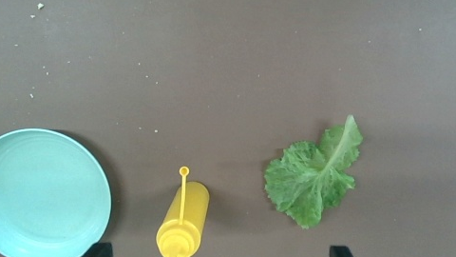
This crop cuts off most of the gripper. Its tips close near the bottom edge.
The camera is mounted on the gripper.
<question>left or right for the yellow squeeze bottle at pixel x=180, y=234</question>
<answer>left</answer>
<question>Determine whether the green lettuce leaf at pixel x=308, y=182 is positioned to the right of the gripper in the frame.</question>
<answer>yep</answer>
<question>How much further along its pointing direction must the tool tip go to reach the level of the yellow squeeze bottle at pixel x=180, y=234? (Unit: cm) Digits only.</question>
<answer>21.4</answer>
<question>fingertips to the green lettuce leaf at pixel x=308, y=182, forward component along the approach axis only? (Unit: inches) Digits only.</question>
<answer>13.8</answer>
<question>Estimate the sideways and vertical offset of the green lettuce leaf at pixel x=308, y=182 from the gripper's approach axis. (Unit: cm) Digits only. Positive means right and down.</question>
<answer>[9.9, 7.0]</answer>
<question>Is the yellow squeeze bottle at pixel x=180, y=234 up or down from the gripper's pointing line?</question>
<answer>down</answer>
